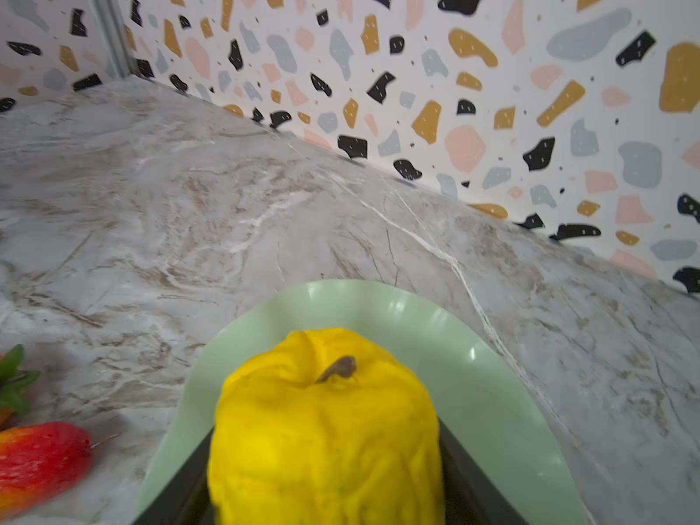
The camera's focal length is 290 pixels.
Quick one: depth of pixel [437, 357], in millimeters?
229
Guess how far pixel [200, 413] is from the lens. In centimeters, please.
16.3
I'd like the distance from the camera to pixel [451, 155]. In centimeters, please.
44.7
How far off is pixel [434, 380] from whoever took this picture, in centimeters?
22.8
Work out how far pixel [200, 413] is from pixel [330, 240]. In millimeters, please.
223
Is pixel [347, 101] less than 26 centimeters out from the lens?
No.
